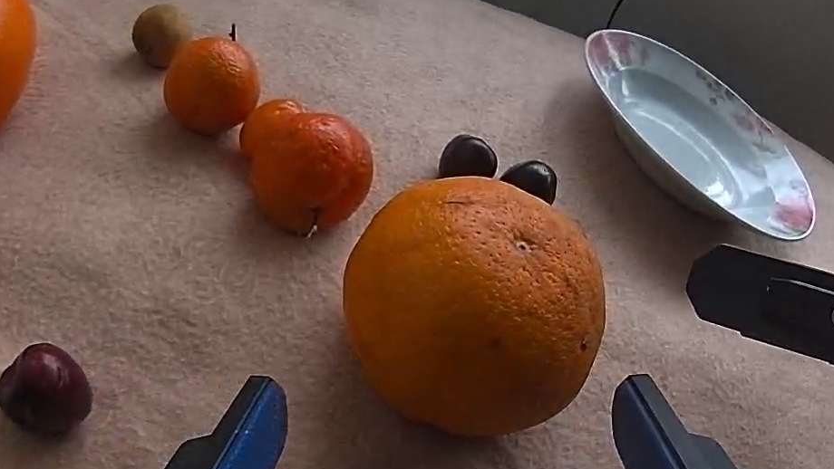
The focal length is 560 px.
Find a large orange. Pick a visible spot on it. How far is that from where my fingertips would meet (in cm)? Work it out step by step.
Where the fingertips would meet: at (450, 382), depth ~ 13.1 cm
Large orange: at (474, 305), depth ~ 12.4 cm
Ahead = object depth - fingertip depth = 12.4 - 13.1 = -0.7 cm
Right of the fingertips ~ 0.5 cm
Down from the fingertips ~ -1.9 cm
Distance = sqrt(ahead**2 + right**2 + down**2) = sqrt((-0.7)**2 + 0.5**2 + (-1.9)**2) = 2.1 cm
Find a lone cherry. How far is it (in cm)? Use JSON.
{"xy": [44, 388], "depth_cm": 9.9}
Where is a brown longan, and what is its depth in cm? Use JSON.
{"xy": [160, 35], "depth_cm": 19.8}
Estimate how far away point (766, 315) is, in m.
0.111
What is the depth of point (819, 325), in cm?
10.1
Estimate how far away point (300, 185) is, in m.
0.167
